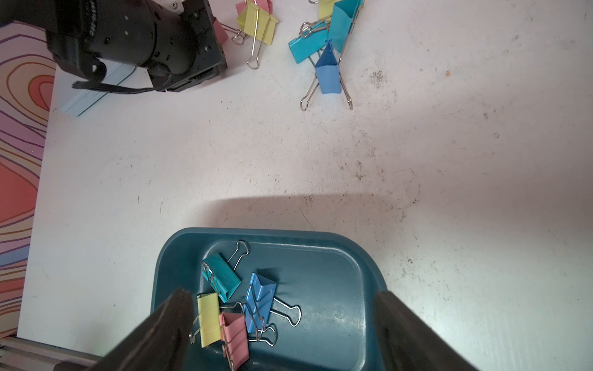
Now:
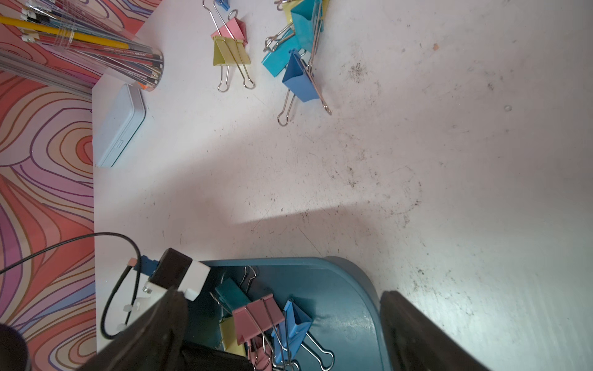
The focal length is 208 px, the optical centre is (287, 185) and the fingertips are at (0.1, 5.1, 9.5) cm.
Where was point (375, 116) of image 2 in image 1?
[388, 120]
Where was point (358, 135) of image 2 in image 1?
[371, 134]
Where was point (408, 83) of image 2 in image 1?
[421, 98]
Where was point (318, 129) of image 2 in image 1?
[334, 121]
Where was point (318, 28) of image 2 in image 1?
[350, 29]
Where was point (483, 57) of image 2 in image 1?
[483, 91]
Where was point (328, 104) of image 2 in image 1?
[351, 99]
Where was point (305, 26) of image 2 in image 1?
[343, 22]
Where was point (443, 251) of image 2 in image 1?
[431, 244]
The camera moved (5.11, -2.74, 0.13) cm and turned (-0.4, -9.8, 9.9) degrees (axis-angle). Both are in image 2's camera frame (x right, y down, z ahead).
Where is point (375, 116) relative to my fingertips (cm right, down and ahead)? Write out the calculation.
In image 1: (388, 120)
Lens distortion: small
Corrected for the turn = (388, 120) rotated by (0.4, 9.8, -9.9) degrees = (422, 90)
Parallax in x = 422 - 375 = 47 px
Pixels from centre = 422 - 287 = 135 px
Depth = (focal length · move right - pixels from centre · move ahead) / parallax = (208 · 5.11 - 135 · 0.13) / 47 = (1062.88 - 17.55) / 47 = 1045.33 / 47 = 22.2 cm
Right of the camera ≈ 9.4 cm
Down from the camera ≈ -6.9 cm
From the fingertips = (right, down, depth) - fingertips = (9.4, -6.9, 22.2) - (0.1, 5.1, 9.5) = (9.3, -12.0, 12.7) cm
Between the fingers? no
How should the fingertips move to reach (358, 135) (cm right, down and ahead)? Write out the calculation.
In image 1: (371, 134)
Lens distortion: small
Corrected for the turn = (371, 134) rotated by (0.4, 9.8, -9.9) degrees = (404, 110)
Parallax in x = 404 - 358 = 46 px
Pixels from centre = 404 - 287 = 117 px
Depth = (focal length · move right - pixels from centre · move ahead) / parallax = (208 · 5.11 - 117 · 0.13) / 46 = (1062.88 - 15.21) / 46 = 1047.67 / 46 = 22.8 cm
Right of the camera ≈ 7.9 cm
Down from the camera ≈ -5.1 cm
From the fingertips = (right, down, depth) - fingertips = (7.9, -5.1, 22.8) - (0.1, 5.1, 9.5) = (7.8, -10.2, 13.3) cm
Between the fingers? no
